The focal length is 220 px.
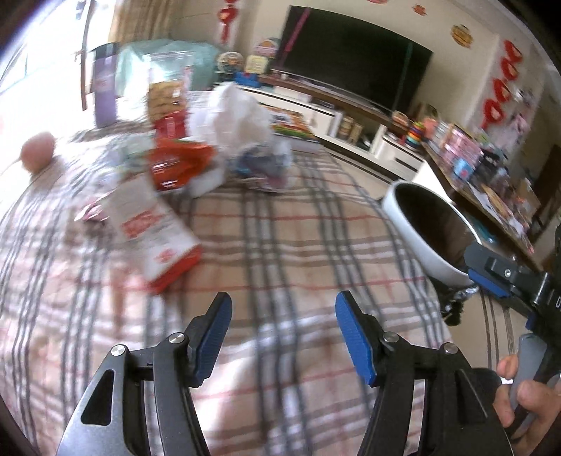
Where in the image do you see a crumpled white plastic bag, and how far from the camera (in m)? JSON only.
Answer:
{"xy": [233, 116], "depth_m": 0.188}

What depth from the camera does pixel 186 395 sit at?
0.151 feet

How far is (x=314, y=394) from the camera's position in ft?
0.413

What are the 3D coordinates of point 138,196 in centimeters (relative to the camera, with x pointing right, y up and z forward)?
(-12.2, 3.7, 14.8)

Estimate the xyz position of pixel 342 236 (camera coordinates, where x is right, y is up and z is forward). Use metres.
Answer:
(0.065, 0.005, 0.235)

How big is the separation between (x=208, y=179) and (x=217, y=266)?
3.98 inches

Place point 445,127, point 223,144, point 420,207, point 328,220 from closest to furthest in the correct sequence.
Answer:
point 223,144
point 328,220
point 420,207
point 445,127

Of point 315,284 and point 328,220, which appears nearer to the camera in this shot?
point 315,284

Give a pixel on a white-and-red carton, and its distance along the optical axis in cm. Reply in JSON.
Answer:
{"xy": [154, 232], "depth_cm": 14.5}

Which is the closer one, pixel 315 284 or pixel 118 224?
pixel 118 224

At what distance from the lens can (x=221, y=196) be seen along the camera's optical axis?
23.0 cm

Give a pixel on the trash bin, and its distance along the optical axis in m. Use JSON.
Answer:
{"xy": [409, 225], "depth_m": 0.233}

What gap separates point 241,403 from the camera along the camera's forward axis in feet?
0.356

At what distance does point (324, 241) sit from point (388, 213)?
10.7 centimetres

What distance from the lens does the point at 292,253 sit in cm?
20.6

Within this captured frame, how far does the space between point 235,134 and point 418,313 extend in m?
0.267

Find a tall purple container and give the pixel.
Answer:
(104, 91)

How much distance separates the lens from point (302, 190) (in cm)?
26.4

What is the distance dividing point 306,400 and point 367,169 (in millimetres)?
1704

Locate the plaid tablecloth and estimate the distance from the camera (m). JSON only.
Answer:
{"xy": [281, 225], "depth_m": 0.226}

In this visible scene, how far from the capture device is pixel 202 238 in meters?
0.191

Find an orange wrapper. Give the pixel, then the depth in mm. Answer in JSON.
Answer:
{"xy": [179, 167], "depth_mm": 173}

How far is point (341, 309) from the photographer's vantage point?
0.338ft
